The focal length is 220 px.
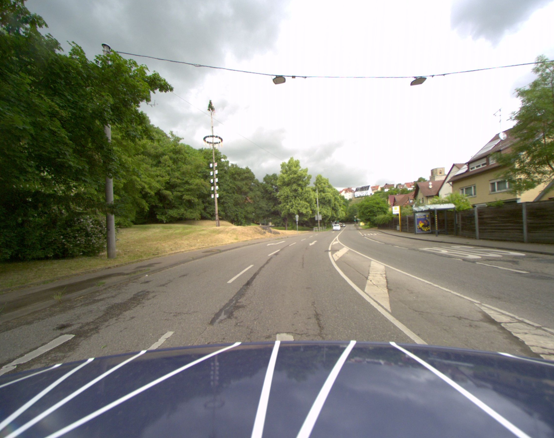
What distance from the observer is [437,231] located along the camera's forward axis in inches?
796

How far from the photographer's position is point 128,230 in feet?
72.9

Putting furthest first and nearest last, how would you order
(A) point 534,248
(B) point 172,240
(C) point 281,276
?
(B) point 172,240 > (A) point 534,248 > (C) point 281,276

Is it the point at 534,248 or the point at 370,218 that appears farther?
the point at 370,218

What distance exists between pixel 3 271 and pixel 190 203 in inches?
1347

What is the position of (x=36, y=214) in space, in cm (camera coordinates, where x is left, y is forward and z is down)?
(730, 683, -14)

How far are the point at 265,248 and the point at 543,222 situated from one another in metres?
15.0

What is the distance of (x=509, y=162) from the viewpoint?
1196 cm

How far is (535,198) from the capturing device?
2150cm

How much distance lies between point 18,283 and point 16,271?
7.72ft

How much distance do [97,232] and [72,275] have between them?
3872 millimetres

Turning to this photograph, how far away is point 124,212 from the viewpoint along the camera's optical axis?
31.3 ft

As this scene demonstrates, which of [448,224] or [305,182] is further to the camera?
[305,182]

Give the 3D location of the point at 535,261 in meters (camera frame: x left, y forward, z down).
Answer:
(-9.56, 8.15, 1.56)

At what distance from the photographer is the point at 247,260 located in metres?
11.1

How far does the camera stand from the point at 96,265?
30.8ft

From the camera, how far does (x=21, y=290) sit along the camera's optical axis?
20.3ft

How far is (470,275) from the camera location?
678 cm

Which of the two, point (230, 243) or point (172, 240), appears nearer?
point (172, 240)

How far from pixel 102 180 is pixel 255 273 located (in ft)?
22.5

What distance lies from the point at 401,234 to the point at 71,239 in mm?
28107

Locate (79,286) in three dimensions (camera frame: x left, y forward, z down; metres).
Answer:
(5.92, 6.65, 2.02)

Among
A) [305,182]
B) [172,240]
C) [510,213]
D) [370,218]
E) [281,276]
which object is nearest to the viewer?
[281,276]
